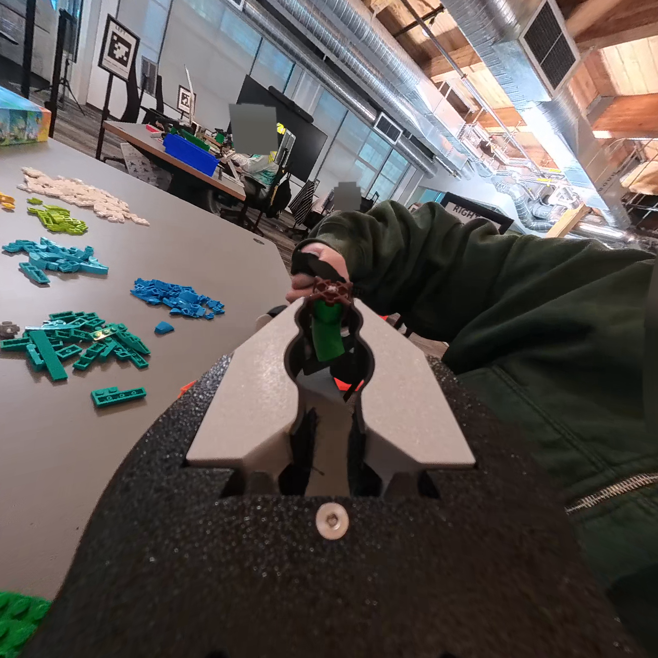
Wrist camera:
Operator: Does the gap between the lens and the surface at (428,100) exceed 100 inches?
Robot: Yes
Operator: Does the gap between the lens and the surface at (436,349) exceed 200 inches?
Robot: No
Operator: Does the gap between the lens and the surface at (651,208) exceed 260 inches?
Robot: No
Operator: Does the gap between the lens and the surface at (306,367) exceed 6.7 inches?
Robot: Yes
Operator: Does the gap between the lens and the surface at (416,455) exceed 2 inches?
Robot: Yes
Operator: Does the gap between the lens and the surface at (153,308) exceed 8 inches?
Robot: Yes
